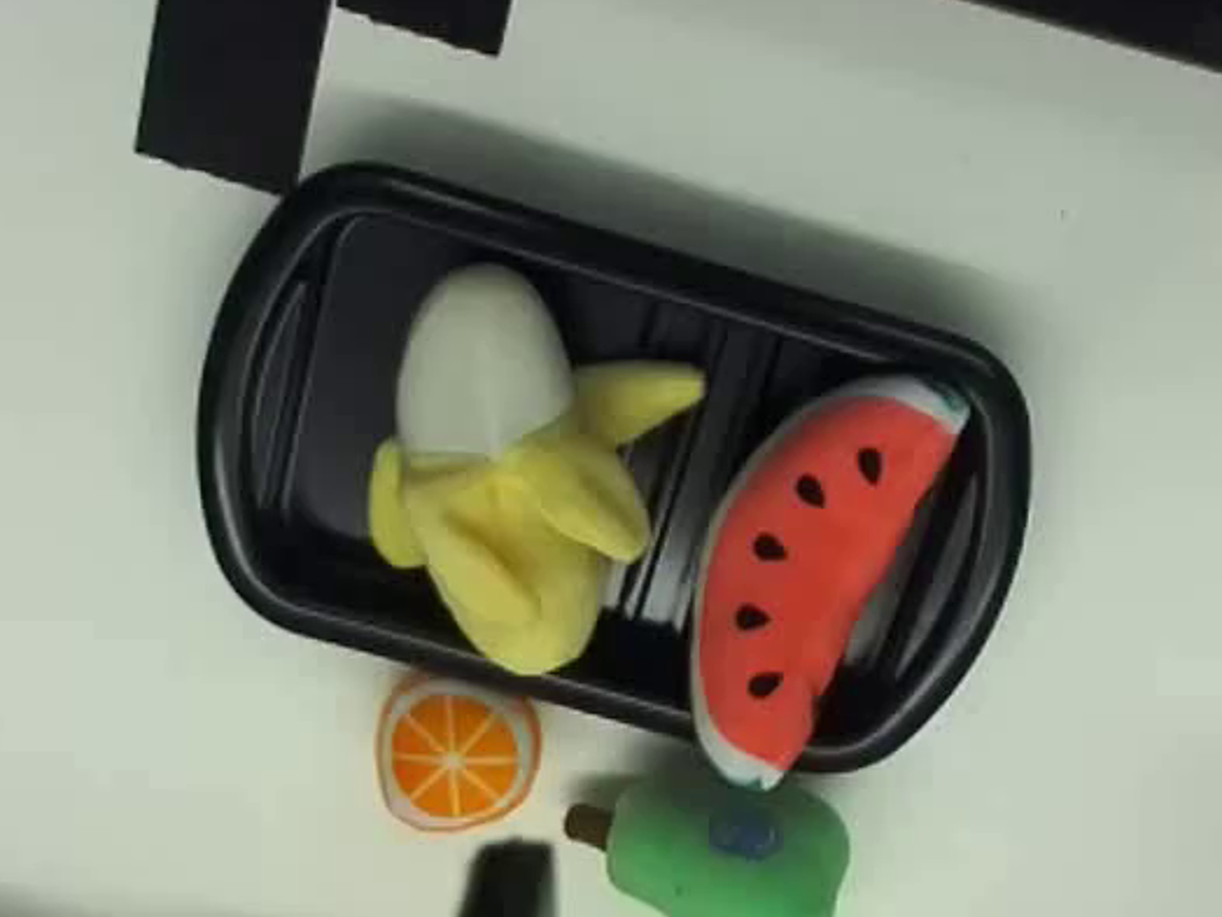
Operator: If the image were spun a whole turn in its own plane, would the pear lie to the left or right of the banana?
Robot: Right
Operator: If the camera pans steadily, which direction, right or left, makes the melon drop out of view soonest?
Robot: Left
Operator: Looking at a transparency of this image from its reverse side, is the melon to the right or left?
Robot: Left
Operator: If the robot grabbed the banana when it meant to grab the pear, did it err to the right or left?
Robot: Left
